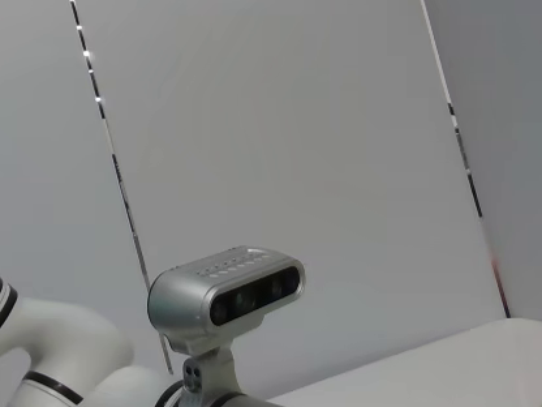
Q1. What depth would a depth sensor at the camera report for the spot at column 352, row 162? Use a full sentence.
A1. The picture puts the spot at column 352, row 162 at a depth of 93.3 cm.

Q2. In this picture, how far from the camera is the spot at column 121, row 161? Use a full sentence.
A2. Seen from the camera, the spot at column 121, row 161 lies at a depth of 86.5 cm.

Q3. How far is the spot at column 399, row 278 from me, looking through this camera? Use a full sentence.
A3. The estimated depth of the spot at column 399, row 278 from the camera is 94.5 cm.

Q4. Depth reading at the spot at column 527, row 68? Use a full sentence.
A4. The distance between the lens and the spot at column 527, row 68 is 82.4 cm.

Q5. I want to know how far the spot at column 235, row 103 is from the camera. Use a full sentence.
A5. The camera is separated from the spot at column 235, row 103 by 89.8 cm.

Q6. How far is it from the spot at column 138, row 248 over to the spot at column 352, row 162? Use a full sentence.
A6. The segment joining the spot at column 138, row 248 and the spot at column 352, row 162 has a length of 26.9 cm.

